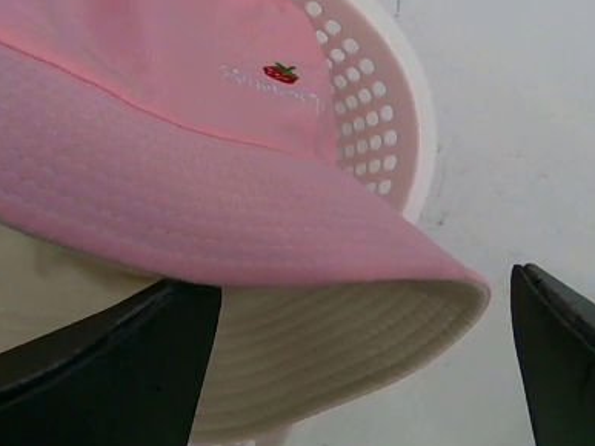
- If the pink bucket hat at (102, 23) slid steadily leftward across the picture while the brim at (340, 297) stayed put, would their side-to-side gap shrink at first?
- No.
- If the pink bucket hat at (102, 23) and the brim at (340, 297) swapped places, on which side of the brim at (340, 297) would the pink bucket hat at (102, 23) then be in the image, left or right?
- Right.
